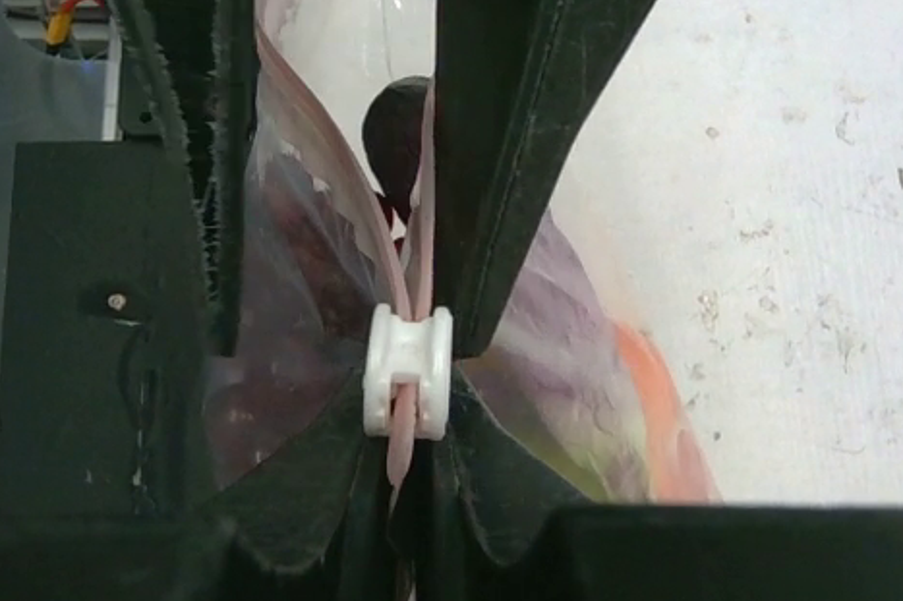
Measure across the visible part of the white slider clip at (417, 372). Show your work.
Physical size ≈ 1.1 cm
Opposite edges: (366, 369), (449, 374)
Apparent size = sqrt((449 - 366)^2 + (374 - 369)^2) = 83 px
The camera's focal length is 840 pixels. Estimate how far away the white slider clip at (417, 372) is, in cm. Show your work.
Depth = focal length * physical size / apparent size = 840 * 1.1 / 83 = 11.1 cm
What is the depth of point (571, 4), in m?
0.098
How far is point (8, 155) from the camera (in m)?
0.440
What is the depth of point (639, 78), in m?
0.472
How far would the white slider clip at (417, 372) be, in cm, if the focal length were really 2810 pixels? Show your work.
Depth = focal length * physical size / apparent size = 2810 * 1.1 / 83 = 37.2 cm
